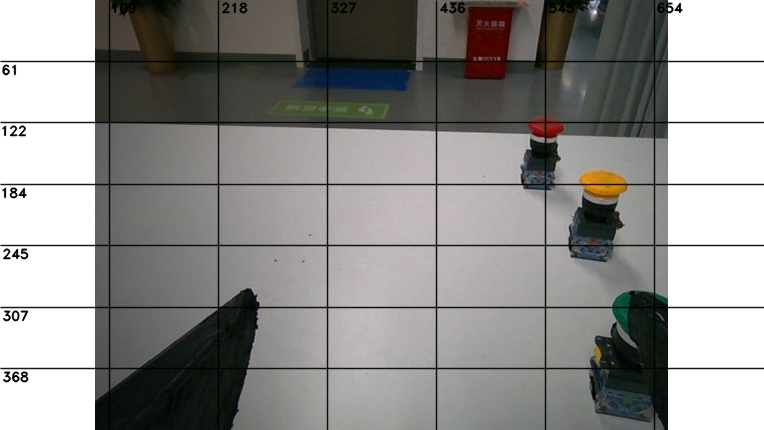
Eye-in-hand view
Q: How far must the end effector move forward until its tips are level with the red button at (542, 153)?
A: About 14.7 inches, forward only.
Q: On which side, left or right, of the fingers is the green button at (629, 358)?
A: Right, as far as I can tell.
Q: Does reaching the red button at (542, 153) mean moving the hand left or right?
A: Right, as far as I can tell.
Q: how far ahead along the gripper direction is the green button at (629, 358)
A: I'd say 3.6 inches.
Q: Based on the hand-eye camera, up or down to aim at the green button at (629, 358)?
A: It's down.
